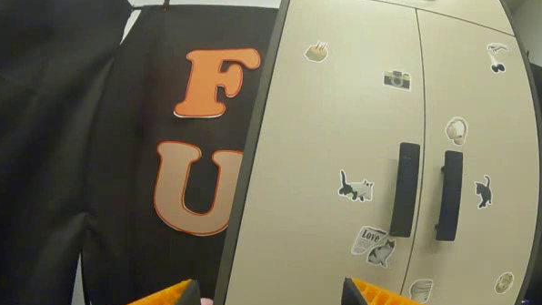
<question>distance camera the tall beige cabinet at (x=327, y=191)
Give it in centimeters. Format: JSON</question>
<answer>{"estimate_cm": 39.5}</answer>
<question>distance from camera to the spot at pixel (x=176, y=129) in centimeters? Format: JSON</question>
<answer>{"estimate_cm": 92.0}</answer>
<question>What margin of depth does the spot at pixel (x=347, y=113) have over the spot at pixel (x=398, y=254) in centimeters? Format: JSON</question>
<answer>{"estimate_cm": 5.9}</answer>
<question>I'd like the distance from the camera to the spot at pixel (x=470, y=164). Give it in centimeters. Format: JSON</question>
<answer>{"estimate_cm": 38.6}</answer>
